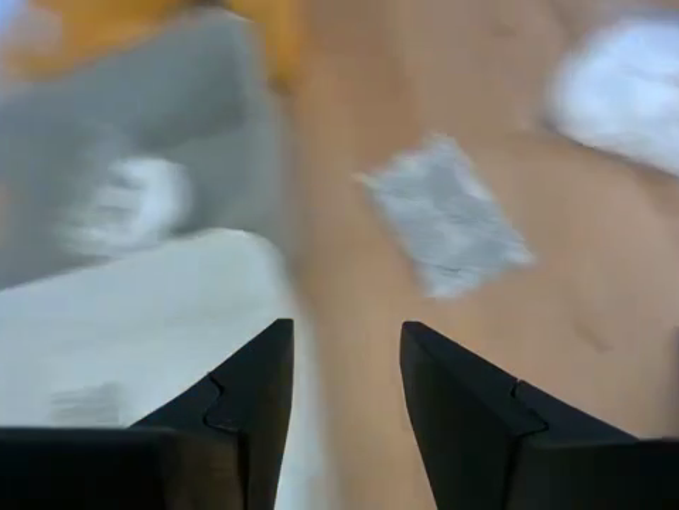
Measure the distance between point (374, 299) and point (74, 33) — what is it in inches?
13.66

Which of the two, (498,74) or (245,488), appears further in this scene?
(498,74)

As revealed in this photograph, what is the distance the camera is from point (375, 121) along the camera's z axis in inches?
11.75

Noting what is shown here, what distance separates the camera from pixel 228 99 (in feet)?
0.987

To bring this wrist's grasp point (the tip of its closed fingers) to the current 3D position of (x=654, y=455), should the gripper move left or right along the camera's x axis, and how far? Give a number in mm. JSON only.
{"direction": "right", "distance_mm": 25}

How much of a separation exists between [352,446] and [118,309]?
142 millimetres

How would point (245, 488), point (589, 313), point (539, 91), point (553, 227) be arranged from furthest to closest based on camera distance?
point (539, 91), point (553, 227), point (589, 313), point (245, 488)

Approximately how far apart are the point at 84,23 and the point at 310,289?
0.319 m

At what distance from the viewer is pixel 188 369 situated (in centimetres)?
25.1

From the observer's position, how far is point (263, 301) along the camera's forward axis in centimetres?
25.5

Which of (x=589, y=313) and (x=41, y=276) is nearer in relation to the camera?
(x=589, y=313)

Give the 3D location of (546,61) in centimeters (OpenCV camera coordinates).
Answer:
(12.5, -11.7, 28.7)

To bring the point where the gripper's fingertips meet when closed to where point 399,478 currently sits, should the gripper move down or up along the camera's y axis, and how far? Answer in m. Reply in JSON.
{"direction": "down", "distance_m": 0.083}

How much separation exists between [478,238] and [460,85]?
107 millimetres

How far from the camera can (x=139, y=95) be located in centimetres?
28.3

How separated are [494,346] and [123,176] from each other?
23.9cm

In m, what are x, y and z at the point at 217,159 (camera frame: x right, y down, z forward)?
(-0.085, -0.066, 0.313)

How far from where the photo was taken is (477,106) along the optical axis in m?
0.285

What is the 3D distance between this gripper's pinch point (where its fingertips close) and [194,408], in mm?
53

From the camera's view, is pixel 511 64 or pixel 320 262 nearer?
pixel 320 262

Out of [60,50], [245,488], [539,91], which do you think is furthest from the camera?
[60,50]

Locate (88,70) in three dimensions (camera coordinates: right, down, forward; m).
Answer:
(-0.149, -0.110, 0.261)

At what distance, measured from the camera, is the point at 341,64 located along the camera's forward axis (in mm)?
325

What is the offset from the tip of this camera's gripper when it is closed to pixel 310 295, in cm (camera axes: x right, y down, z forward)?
(-1.8, 0.3, 15.0)

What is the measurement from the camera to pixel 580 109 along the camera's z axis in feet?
0.822

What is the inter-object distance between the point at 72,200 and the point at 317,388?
0.232 m

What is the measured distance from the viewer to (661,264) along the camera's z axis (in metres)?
0.227
